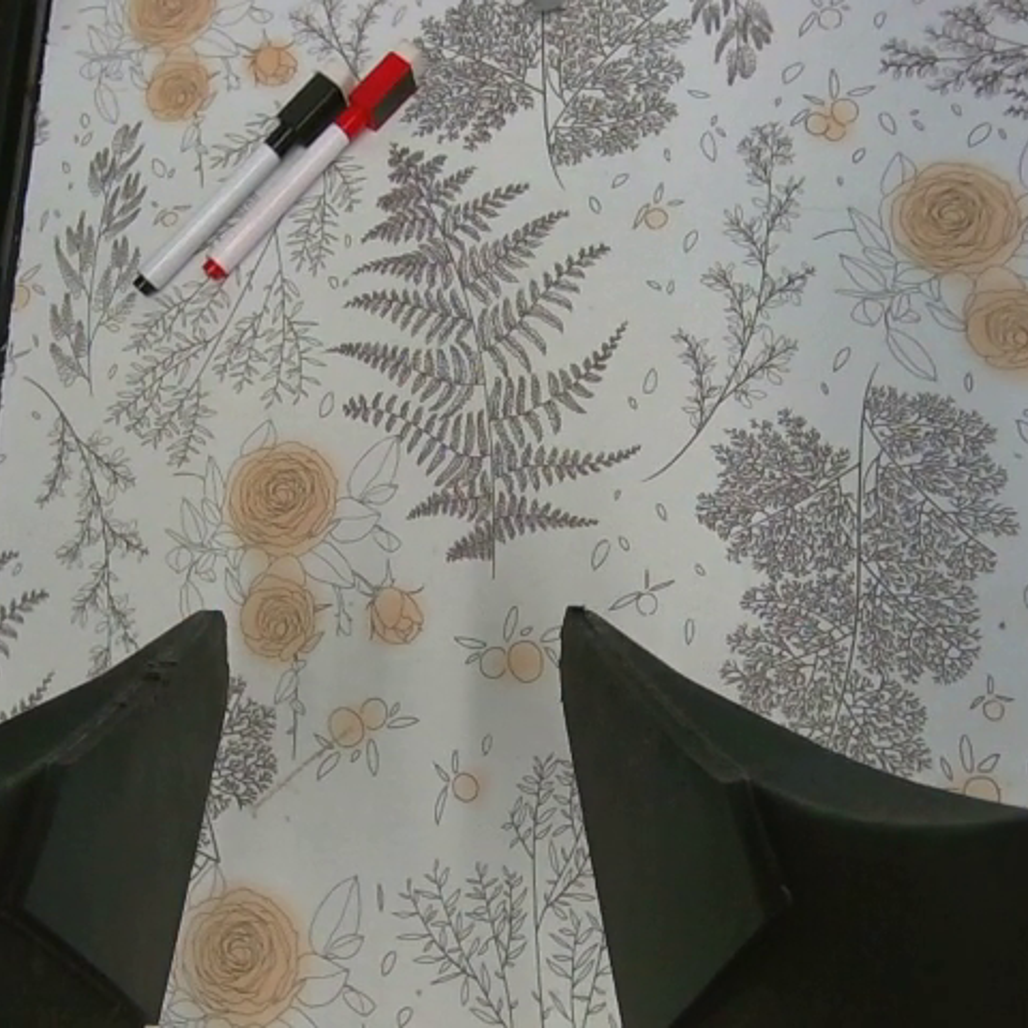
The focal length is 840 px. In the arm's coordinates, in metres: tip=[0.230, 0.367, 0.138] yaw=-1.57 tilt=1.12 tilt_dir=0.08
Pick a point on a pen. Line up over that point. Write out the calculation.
Pen: pixel (388, 84)
Where the gripper would land: (459, 674)
Gap right in the image ≈ -0.020 m
Gap up in the image ≈ 0.206 m
Image right, in the arm's axes = (cos(yaw), sin(yaw)) = (cos(-1.57), sin(-1.57)) = (0.001, -1.000)
Image up, in the arm's axes = (-sin(yaw), cos(yaw)) = (1.000, 0.001)
Move = gap right · image right + gap up · image up = -0.020 · (0.001, -1.000) + 0.206 · (1.000, 0.001) = (0.206, 0.020) m
Goal = tip + move = (0.230, 0.367) + (0.206, 0.020) = (0.436, 0.387) m
Length of the move = √(0.206² + 0.020²) = 0.207 m
Already lined up (within 0.02 m)? 0.207 ≥ 0.02, so no
